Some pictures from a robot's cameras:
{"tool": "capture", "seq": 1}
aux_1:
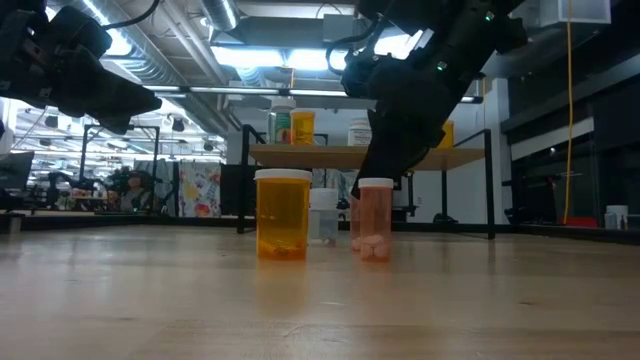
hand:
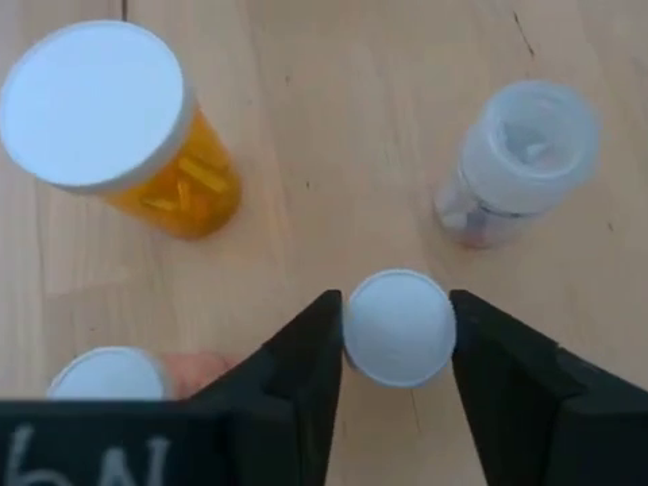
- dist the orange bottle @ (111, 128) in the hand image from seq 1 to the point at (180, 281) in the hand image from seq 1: 7.2 cm
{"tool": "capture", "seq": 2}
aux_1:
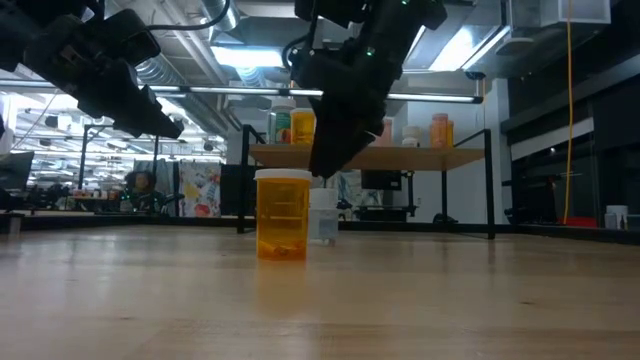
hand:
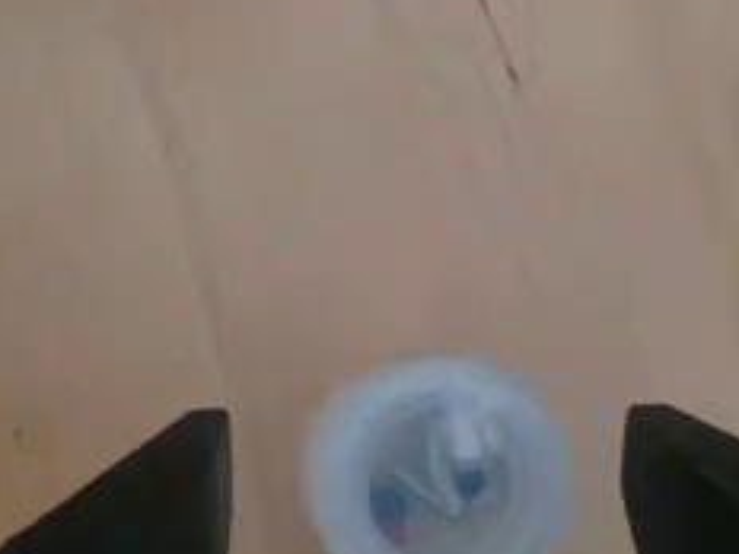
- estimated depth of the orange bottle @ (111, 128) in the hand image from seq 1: 10.7 cm
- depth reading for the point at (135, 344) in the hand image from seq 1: 16.2 cm
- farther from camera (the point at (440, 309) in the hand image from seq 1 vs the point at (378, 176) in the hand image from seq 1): The point at (378, 176) in the hand image from seq 1
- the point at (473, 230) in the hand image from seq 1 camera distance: 15.0 cm
